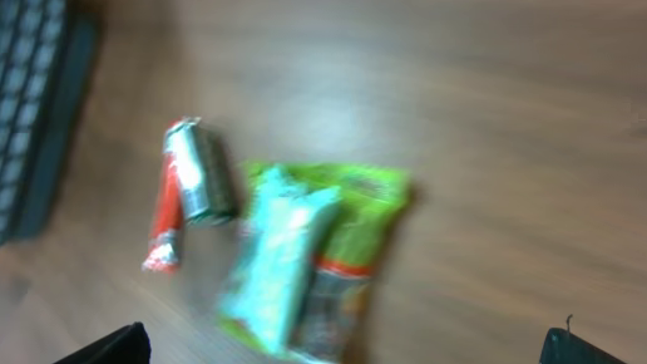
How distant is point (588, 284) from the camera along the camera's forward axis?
23.4 centimetres

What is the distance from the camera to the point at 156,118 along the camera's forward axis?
1.518 ft

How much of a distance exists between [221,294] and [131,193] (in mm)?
175

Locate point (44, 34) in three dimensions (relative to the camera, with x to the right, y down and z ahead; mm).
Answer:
(-324, -171, 494)

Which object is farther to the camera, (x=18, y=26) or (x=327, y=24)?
(x=18, y=26)

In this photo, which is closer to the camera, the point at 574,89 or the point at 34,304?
the point at 574,89

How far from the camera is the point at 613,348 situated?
224 mm

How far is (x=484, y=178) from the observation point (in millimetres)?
273

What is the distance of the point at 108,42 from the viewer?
52.9 cm

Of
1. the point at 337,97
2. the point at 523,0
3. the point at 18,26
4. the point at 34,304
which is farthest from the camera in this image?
the point at 34,304

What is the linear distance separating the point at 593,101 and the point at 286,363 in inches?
11.78

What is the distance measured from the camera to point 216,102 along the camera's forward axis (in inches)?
16.40

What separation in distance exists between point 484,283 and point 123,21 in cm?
50.9

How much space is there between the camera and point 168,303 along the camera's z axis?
1.373 feet

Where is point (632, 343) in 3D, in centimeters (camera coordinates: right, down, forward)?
(17.8, 9.3, 22.0)

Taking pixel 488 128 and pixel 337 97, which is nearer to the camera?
pixel 488 128

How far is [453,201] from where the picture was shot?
0.28 m

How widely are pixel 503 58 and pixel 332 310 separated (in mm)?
213

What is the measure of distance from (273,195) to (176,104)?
0.668 ft

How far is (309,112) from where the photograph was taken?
35.6 cm

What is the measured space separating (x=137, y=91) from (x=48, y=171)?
6.89 inches

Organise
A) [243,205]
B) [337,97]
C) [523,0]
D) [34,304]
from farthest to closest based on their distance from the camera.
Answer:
[34,304]
[243,205]
[337,97]
[523,0]

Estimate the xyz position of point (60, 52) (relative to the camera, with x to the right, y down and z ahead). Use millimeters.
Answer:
(-319, -158, 515)
